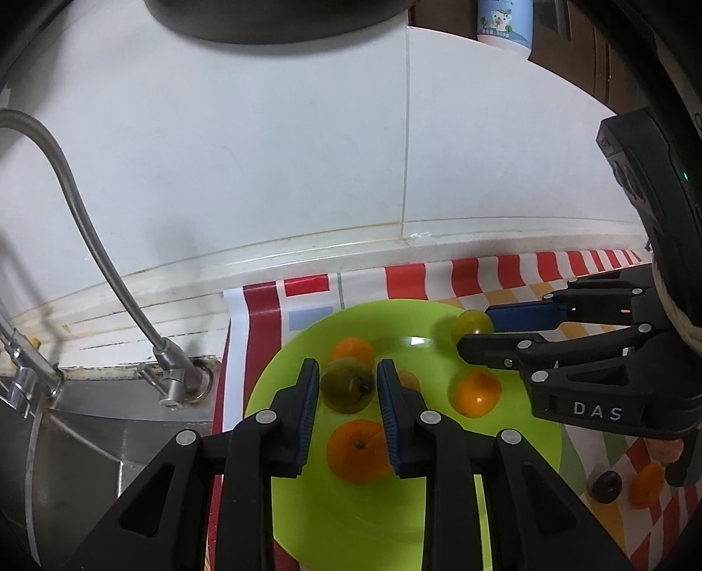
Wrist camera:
* **camera range to point (x=206, y=424):** 18.7 centimetres.
* **camera range to point (x=519, y=142):** 19.8 centimetres.
* **camera range to point (x=315, y=504):** 12.4 centimetres.
